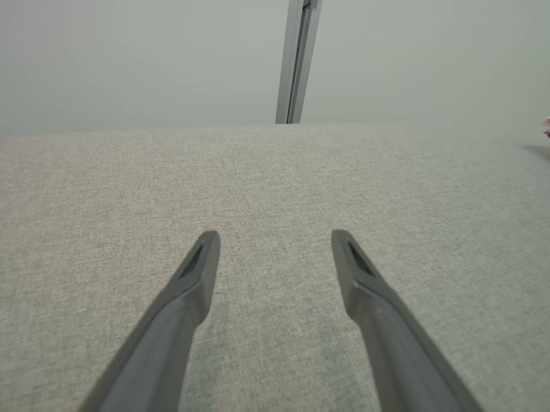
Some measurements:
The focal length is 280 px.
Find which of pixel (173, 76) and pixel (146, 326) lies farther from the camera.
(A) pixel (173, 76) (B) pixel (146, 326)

(A)

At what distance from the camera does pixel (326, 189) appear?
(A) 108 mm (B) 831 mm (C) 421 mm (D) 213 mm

(D)

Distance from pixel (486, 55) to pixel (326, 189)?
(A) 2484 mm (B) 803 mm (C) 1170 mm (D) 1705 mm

(B)

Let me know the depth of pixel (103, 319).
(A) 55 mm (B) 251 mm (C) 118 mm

(C)

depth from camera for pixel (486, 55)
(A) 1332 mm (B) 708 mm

(B)

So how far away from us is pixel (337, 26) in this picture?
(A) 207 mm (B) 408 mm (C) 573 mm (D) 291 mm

(C)

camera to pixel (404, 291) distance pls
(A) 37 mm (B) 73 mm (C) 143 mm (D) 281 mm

(C)

